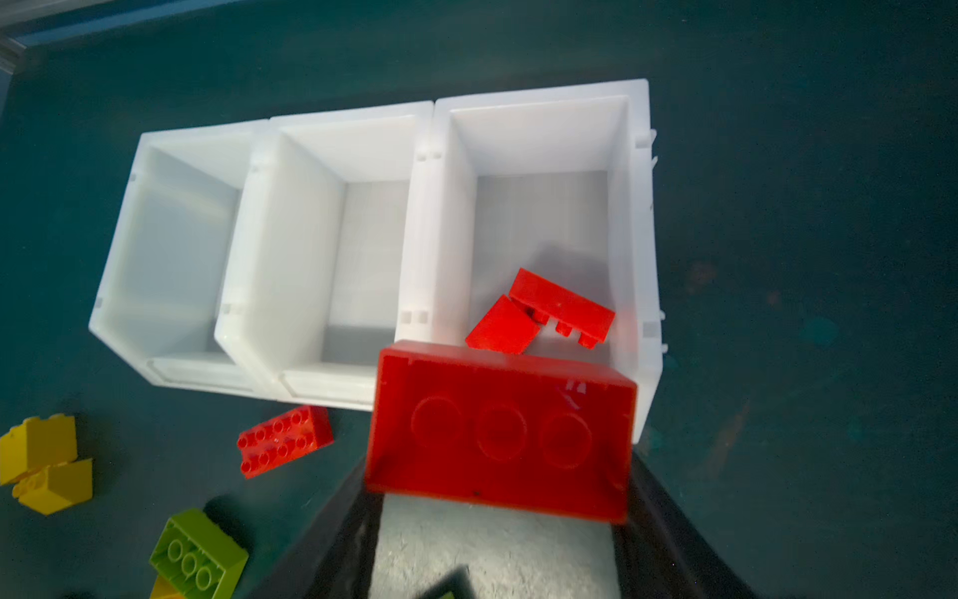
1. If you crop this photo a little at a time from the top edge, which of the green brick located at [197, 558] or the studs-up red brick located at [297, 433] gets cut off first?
The studs-up red brick
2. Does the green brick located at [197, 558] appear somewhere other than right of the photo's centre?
Yes
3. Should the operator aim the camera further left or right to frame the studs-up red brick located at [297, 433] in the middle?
Left
